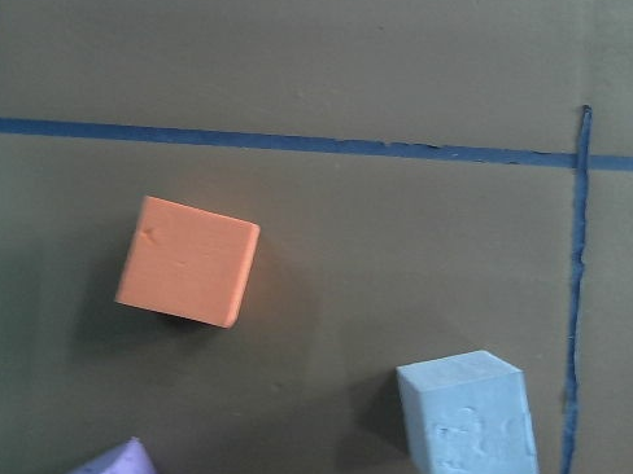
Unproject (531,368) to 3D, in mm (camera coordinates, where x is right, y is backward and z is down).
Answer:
(143, -407, 87)

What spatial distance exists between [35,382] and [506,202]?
0.326 m

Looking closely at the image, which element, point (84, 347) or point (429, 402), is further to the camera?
point (84, 347)

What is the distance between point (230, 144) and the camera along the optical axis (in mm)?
392

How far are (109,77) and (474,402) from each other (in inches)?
11.75

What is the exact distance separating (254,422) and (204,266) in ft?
0.396

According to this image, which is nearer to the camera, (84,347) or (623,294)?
(84,347)

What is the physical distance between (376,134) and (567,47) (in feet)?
0.477

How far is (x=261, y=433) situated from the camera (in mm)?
390

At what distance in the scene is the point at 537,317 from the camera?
40.7 centimetres

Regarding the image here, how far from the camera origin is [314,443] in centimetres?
39.3

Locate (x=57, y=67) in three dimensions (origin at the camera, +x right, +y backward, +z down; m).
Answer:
(-0.167, -0.383, -0.109)

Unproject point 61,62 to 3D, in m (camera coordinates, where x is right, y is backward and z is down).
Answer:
(-0.164, -0.383, -0.113)

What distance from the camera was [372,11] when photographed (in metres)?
0.401

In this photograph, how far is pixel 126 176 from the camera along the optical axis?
38.6cm

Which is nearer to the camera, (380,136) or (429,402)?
(429,402)

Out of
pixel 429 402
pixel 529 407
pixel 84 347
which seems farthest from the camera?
pixel 529 407

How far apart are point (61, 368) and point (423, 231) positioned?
0.249 m

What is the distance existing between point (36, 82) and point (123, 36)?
0.206 ft

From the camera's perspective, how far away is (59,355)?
0.380 m

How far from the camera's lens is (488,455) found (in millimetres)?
335

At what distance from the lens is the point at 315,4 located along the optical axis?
398 mm

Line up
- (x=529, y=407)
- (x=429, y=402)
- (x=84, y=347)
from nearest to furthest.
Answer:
(x=429, y=402)
(x=84, y=347)
(x=529, y=407)
